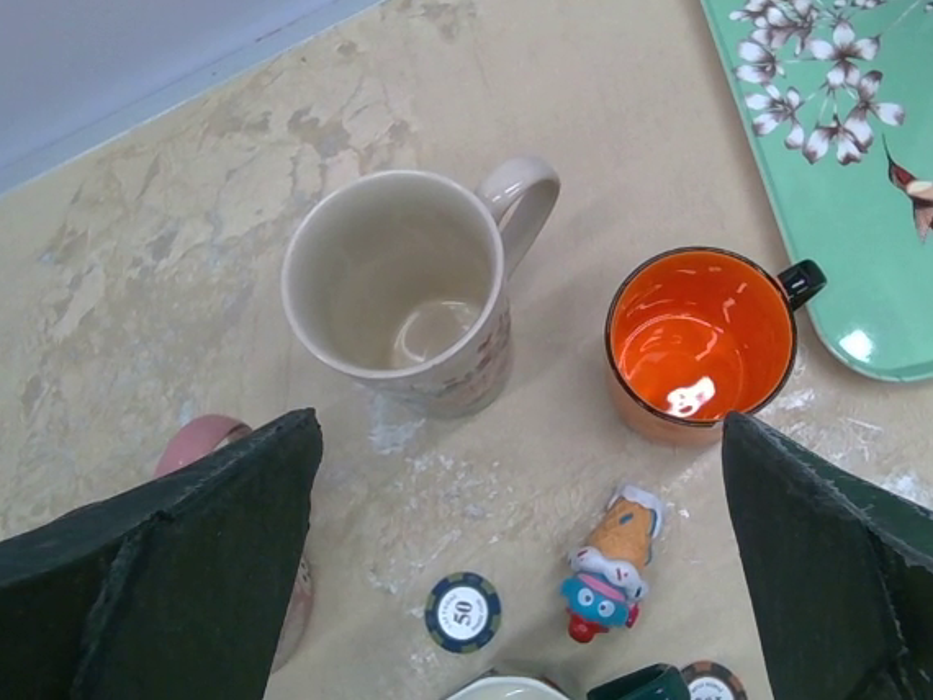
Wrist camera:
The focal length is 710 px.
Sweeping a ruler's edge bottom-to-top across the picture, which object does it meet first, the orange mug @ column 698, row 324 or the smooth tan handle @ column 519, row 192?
the orange mug
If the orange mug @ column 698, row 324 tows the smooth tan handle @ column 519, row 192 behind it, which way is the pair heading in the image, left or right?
right
